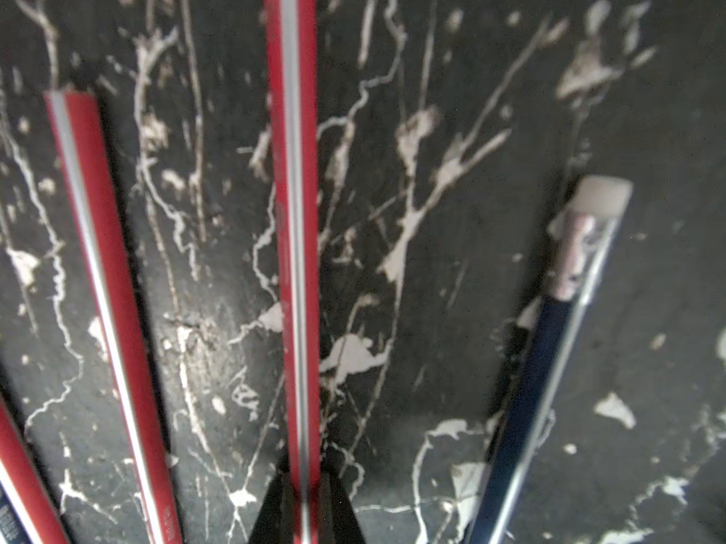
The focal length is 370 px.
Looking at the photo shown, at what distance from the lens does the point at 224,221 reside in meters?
0.059

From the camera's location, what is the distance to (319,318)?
6.5cm

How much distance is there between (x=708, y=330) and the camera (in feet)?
0.243

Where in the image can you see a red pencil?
(293, 212)

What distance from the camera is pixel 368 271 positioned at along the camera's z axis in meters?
0.064

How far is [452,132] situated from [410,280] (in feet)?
0.073

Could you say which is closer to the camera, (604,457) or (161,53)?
(161,53)

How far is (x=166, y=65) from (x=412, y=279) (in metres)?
0.049

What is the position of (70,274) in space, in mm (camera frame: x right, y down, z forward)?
(-52, 0, 58)

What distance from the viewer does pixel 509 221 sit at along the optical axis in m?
0.063

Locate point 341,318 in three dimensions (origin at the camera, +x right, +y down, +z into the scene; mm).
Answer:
(-4, 8, 66)

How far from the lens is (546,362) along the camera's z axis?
0.070 meters

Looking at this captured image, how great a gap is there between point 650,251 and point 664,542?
72 millimetres

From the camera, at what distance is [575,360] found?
74 mm

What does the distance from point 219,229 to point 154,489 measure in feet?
0.187

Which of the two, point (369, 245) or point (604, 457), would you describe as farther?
point (604, 457)

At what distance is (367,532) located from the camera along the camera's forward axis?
0.276 ft
